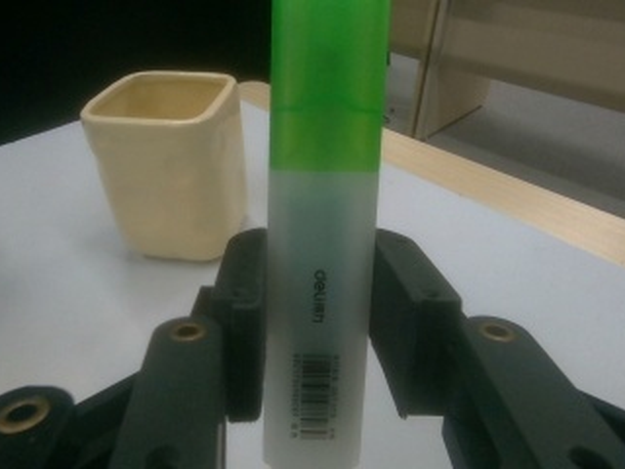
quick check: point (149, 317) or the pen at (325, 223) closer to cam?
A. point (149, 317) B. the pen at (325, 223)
B. the pen at (325, 223)
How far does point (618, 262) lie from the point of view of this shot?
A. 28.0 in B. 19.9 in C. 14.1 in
C. 14.1 in
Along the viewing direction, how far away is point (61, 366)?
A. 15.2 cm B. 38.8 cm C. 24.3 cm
C. 24.3 cm
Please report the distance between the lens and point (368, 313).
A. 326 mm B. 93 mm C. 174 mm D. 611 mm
B. 93 mm
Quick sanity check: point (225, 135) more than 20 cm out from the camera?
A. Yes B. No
A. Yes
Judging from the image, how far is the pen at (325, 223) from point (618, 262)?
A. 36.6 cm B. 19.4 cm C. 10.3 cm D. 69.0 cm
A. 36.6 cm
